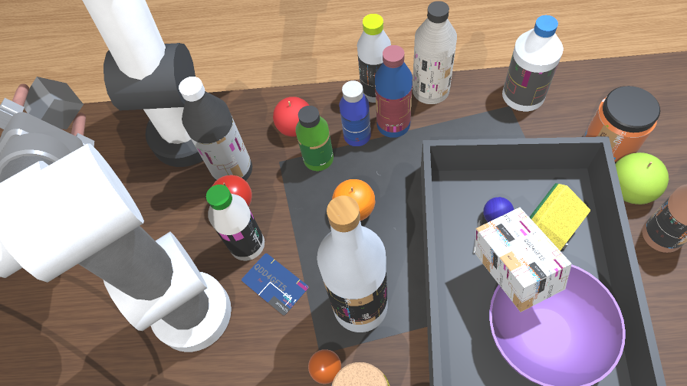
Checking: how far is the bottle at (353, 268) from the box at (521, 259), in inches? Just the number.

9

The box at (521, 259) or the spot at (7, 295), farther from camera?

spot at (7, 295)

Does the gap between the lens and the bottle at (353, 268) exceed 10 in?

Yes.

